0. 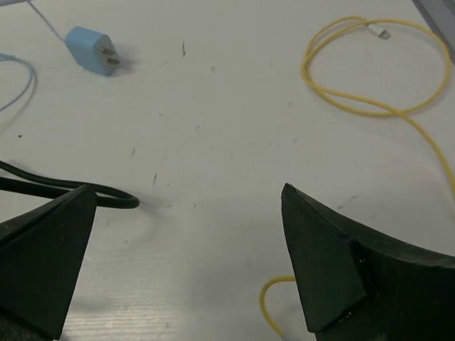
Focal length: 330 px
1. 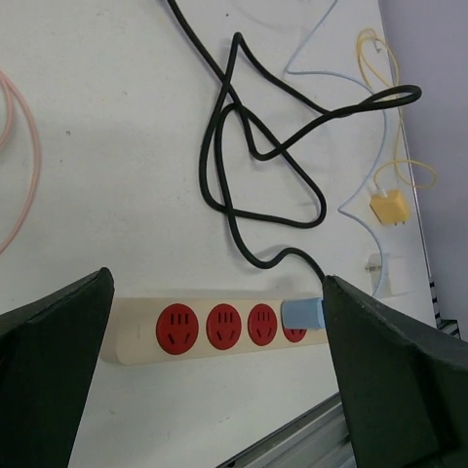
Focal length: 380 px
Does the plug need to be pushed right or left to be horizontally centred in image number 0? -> Right.
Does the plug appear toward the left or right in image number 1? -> Right.
